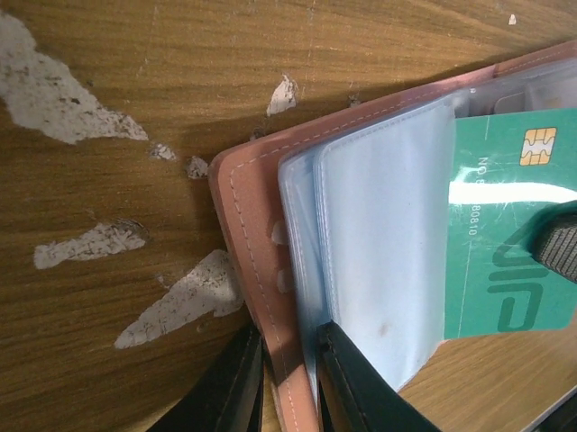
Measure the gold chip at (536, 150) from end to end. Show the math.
Physical size ≈ 1.0 cm
Opposite edges: (534, 164), (541, 128)
Size in pixels = √((541 − 534)² + (164 − 128)²) = 37 px
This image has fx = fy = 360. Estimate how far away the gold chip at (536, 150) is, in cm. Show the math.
Distance = focal length × physical size ÷ size in pixels = 360 × 1.0 ÷ 37 = 9.7 cm
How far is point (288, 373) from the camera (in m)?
0.100
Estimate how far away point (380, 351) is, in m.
0.113
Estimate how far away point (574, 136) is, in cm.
10.0
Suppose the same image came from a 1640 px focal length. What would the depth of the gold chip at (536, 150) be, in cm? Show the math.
Distance = focal length × physical size ÷ size in pixels = 1640 × 1.0 ÷ 37 = 44.3 cm
